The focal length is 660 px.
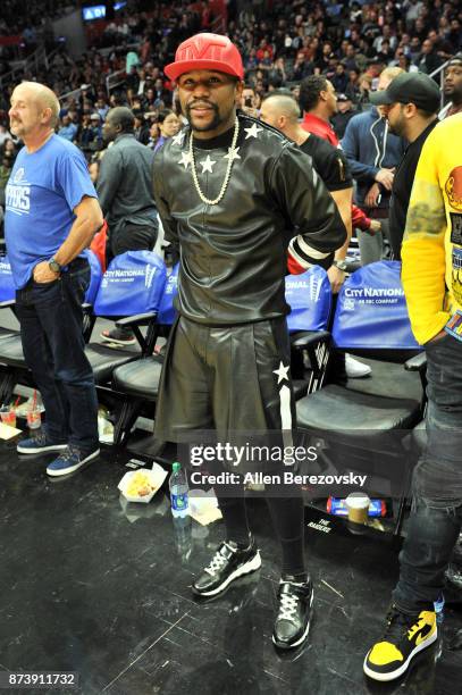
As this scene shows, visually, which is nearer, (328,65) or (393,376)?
(393,376)

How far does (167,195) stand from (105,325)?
347 cm

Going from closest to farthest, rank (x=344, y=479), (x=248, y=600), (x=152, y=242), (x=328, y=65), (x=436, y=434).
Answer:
(x=436, y=434)
(x=248, y=600)
(x=344, y=479)
(x=152, y=242)
(x=328, y=65)

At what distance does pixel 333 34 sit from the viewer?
40.9 feet

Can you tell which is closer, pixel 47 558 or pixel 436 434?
pixel 436 434

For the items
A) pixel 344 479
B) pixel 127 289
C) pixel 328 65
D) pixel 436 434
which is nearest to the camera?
pixel 436 434

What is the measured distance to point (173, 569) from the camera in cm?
237

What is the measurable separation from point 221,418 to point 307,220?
618 millimetres

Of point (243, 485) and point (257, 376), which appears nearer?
point (257, 376)

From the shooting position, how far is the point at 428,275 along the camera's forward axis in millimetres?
1736

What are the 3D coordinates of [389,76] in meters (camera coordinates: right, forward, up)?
(1.07, 4.44, 1.82)

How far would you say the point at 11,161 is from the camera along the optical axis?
1070 cm

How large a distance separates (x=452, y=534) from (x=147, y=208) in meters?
3.48

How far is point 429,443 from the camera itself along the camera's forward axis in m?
1.78

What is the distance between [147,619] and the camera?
2.12 m

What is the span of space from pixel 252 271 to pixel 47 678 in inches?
51.9

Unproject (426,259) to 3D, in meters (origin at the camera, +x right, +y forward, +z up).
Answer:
(0.51, 1.73, 0.23)

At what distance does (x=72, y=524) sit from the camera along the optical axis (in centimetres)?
267

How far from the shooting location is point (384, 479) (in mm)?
2699

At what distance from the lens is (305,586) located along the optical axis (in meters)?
2.10

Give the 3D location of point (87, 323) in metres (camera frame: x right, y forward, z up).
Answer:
(-0.82, 3.79, 0.14)

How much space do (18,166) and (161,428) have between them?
4.78ft

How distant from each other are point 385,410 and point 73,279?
144 centimetres
